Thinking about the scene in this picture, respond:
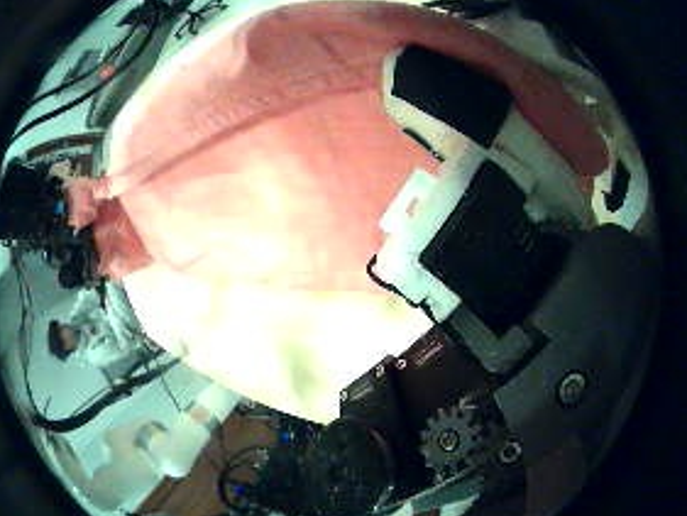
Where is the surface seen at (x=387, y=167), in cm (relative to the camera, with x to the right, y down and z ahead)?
(3.8, -7.5, 14.5)

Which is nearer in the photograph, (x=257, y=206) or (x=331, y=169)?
(x=331, y=169)

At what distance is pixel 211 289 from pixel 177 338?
0.27 metres

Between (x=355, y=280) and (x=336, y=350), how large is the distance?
109 millimetres

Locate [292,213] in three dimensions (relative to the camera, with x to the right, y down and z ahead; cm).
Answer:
(-4.9, -4.4, 17.3)

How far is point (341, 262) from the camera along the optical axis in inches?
7.22

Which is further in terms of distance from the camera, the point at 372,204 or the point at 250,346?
the point at 250,346

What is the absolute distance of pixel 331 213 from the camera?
0.17 m

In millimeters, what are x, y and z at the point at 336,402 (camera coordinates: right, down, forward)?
(-7, 246, 261)

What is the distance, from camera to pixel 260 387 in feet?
0.97

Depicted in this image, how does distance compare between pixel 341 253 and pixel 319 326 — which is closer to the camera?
pixel 341 253

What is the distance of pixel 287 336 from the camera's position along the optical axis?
0.24m

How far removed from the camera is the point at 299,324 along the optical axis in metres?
0.23

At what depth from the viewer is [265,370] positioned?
0.896 ft

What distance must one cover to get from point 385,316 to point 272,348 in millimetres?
179

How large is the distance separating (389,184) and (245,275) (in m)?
0.20

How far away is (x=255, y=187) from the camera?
6.54 inches

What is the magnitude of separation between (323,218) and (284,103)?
0.377 feet

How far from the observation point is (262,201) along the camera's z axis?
17.1cm

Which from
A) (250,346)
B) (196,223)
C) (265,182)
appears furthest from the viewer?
(250,346)

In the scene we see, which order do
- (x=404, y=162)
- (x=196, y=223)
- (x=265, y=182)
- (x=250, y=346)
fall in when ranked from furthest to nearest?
(x=250, y=346) → (x=196, y=223) → (x=265, y=182) → (x=404, y=162)

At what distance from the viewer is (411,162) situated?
0.453ft

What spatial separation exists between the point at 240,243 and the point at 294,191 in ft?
0.30
